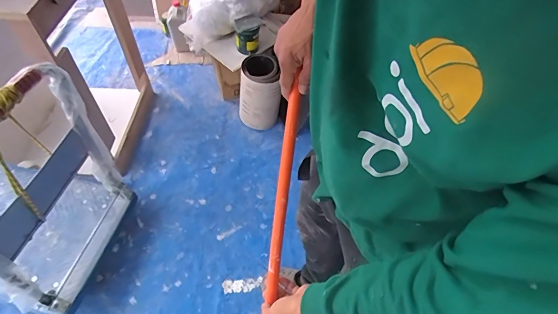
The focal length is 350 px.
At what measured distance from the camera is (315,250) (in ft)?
3.520

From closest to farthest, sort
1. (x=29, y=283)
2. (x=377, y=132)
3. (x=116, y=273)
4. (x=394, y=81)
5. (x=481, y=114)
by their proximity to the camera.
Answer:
(x=481, y=114)
(x=394, y=81)
(x=377, y=132)
(x=29, y=283)
(x=116, y=273)

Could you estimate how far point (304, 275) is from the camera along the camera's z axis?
1.221 m

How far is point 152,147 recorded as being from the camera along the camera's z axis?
1.692 m

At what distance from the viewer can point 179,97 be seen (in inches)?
75.56

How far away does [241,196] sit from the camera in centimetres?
154.8

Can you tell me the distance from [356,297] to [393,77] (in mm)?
298

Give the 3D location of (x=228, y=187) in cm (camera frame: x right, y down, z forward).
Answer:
(-22.3, 13.6, 156.3)

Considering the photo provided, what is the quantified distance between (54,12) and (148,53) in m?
1.129

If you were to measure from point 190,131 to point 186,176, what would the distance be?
270 millimetres

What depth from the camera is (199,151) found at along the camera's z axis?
5.525 ft

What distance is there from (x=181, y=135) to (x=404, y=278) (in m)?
1.480

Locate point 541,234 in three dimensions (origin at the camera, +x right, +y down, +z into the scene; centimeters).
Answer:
(16.0, 4.7, 21.4)

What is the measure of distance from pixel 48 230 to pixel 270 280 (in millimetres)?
1023

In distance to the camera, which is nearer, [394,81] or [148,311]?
[394,81]

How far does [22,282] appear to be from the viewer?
932mm

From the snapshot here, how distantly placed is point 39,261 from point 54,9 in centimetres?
84.2

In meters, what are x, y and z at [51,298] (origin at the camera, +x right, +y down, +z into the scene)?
(-0.698, 0.432, 1.081)

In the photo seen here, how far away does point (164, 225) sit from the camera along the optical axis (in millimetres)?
1453

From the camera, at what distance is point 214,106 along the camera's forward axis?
1931mm

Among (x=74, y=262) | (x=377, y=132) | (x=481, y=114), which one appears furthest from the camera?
(x=74, y=262)

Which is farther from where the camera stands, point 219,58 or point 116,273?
point 219,58

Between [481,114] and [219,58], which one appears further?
[219,58]
